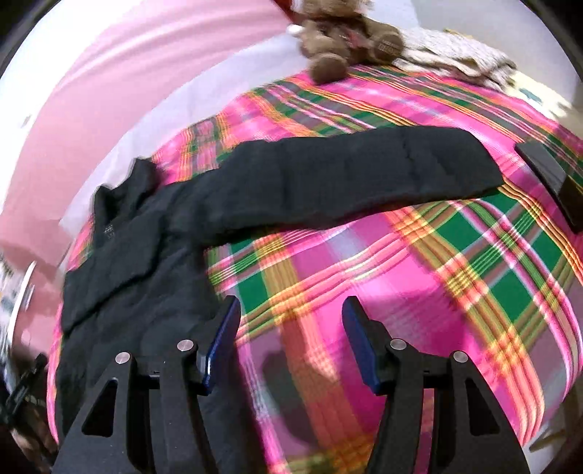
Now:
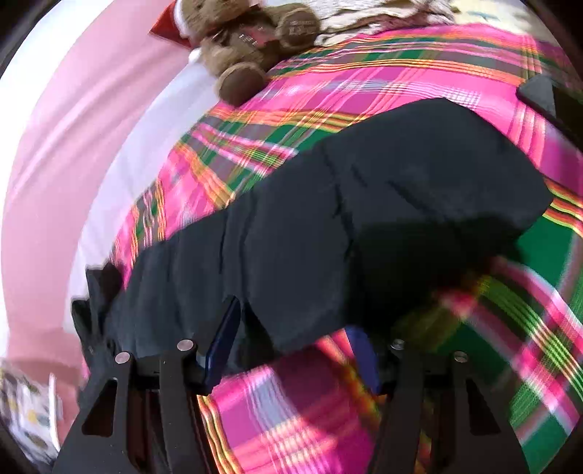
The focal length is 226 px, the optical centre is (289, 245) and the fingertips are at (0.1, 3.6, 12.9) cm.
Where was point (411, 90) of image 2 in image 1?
[454, 124]
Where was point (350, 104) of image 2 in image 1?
[415, 117]
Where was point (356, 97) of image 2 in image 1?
[420, 114]
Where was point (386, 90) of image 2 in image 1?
[440, 118]
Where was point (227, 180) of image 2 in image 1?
[314, 129]
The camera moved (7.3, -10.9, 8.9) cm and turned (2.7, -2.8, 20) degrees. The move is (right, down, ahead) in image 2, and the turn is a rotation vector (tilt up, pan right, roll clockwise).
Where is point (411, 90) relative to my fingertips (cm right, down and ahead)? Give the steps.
In image 1: (454, 124)
Lens distortion: too large to triangulate
Estimated depth ≈ 14.5 cm
Right of the camera ≈ 11.1 cm
Down from the camera ≈ -14.0 cm
Offset = (right, down, depth) − fingertips = (11.1, -14.0, 14.5) − (0.1, 3.6, 12.9) = (11.0, -17.6, 1.6) cm
Between the fingers? no
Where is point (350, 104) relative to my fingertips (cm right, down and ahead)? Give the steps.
In image 1: (415, 117)
Lens distortion: too large to triangulate
Estimated depth ≈ 19.4 cm
Right of the camera ≈ 6.3 cm
Down from the camera ≈ -14.6 cm
Offset = (right, down, depth) − fingertips = (6.3, -14.6, 19.4) − (0.1, 3.6, 12.9) = (6.2, -18.2, 6.5) cm
Between the fingers? no
